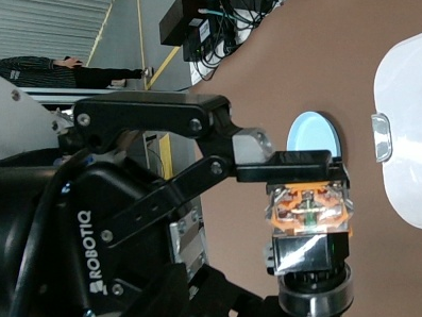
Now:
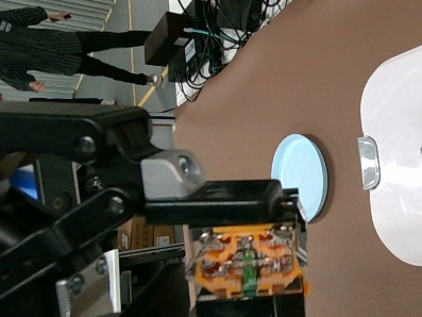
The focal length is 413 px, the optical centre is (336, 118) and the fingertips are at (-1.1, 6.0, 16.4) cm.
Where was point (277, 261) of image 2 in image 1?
[330, 208]
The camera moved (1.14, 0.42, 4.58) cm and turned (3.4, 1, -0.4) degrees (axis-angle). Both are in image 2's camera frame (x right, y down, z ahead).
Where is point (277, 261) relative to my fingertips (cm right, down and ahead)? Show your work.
Same point in image 1: (330, 208)
Lens distortion: small
With the camera's turn undone = (330, 208) rotated by (-3.4, -1, 0.4) degrees = (322, 234)
Shift in x = 322 - 277 = 45 px
Pixels from centre = 322 - 336 = -14 px
Depth = (focal length * move right - pixels from centre * move ahead) / shift = (413 * 1.14 - (-14) * 4.58) / 45 = (470.82 - (-64.12)) / 45 = 534.94 / 45 = 11.9 cm
Right of the camera = (x - centre x) * depth / focal length = (277 - 336) * 11.9 / 413 = -1.7 cm
Down from the camera = (y - centre y) * depth / focal length = (261 - 118) * 11.9 / 413 = 4.1 cm
From the fingertips = (right, down, depth) - fingertips = (-1.7, 4.1, 11.9) - (-1.1, 6.0, 16.4) = (-0.6, -1.9, -4.5) cm
If I closed now, would that point be between the fingertips? no
